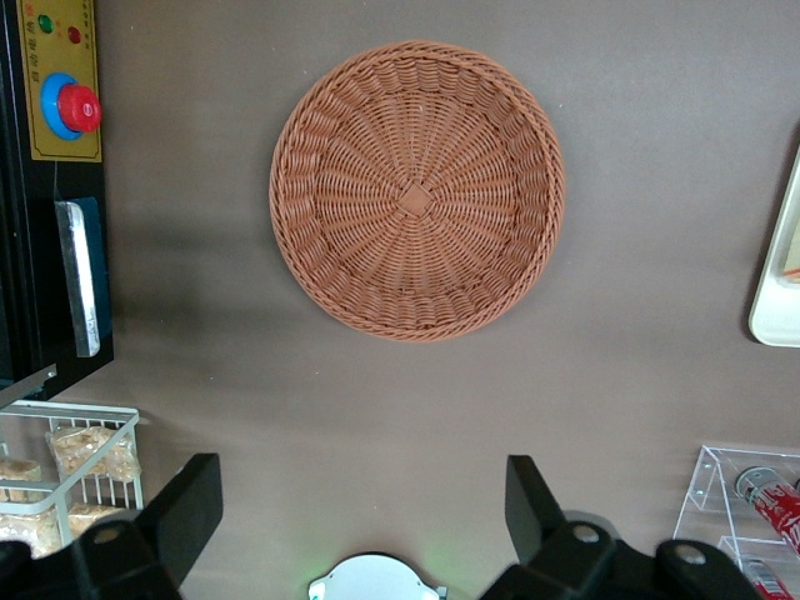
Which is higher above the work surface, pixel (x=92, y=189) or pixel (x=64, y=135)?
pixel (x=64, y=135)
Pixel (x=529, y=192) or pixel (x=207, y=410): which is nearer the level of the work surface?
pixel (x=207, y=410)
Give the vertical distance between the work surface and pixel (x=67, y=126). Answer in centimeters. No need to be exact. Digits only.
9
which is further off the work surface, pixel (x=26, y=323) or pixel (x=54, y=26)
pixel (x=26, y=323)
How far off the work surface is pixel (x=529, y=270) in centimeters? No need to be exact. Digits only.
6
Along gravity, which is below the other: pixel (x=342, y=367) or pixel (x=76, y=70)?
pixel (x=342, y=367)
